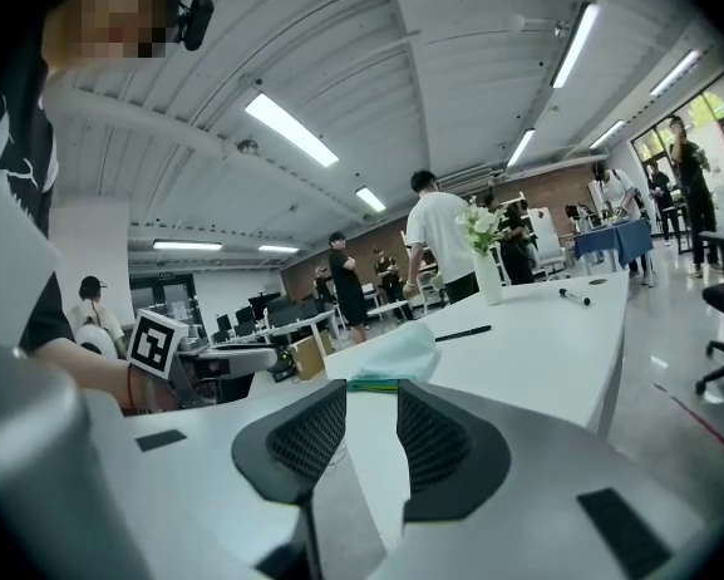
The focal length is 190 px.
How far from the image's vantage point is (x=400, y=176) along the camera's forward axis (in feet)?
11.27

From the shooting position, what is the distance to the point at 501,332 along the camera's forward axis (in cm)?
35.3

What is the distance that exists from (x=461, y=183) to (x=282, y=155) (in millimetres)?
3787

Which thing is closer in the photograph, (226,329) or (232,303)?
(226,329)

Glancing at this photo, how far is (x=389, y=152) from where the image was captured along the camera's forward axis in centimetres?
262.1

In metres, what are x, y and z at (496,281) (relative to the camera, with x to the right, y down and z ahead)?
(0.431, -0.026, 0.533)

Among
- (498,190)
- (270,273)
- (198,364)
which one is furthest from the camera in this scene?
(270,273)

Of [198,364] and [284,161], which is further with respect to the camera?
[284,161]

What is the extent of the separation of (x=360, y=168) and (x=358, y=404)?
3.43 meters

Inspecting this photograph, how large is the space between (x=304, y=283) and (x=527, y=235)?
4.97 m

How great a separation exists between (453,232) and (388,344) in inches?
43.78

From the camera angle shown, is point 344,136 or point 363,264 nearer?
point 344,136

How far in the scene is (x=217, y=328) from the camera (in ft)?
14.10

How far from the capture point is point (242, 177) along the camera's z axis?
216.3cm

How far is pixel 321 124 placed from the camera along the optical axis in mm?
1780

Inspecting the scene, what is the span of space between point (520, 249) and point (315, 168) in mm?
3154

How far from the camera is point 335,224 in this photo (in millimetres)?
4871

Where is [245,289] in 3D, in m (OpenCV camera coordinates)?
(-3.507, -0.016, 5.237)

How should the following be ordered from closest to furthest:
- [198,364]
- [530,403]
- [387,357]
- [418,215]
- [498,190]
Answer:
1. [530,403]
2. [198,364]
3. [387,357]
4. [418,215]
5. [498,190]

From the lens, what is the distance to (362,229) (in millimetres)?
4926

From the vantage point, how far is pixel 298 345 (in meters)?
2.40

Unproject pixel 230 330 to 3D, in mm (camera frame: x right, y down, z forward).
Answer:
(-2920, 902, 3712)

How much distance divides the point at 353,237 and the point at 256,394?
4.26m
